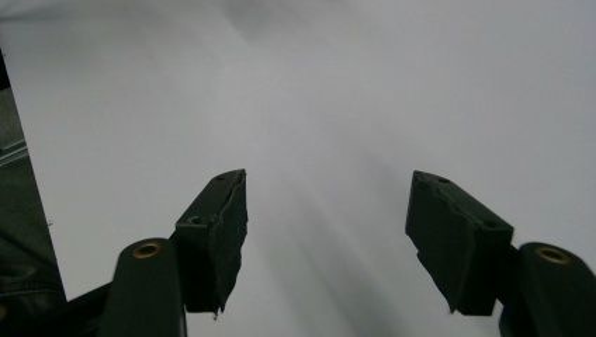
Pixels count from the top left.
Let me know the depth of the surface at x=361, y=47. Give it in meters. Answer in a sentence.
The distance between the lens and the surface at x=361, y=47 is 0.252 m.
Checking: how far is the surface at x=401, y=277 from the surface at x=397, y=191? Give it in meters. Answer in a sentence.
The Euclidean distance from the surface at x=401, y=277 to the surface at x=397, y=191 measures 0.051 m.
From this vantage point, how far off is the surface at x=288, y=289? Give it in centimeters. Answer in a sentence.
The surface at x=288, y=289 has a depth from the camera of 16.4 cm.
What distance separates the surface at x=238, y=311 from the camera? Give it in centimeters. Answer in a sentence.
The estimated depth of the surface at x=238, y=311 from the camera is 16.1 cm.
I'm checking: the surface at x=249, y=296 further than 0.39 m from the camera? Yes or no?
No.
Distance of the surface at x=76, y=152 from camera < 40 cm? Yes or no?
Yes.
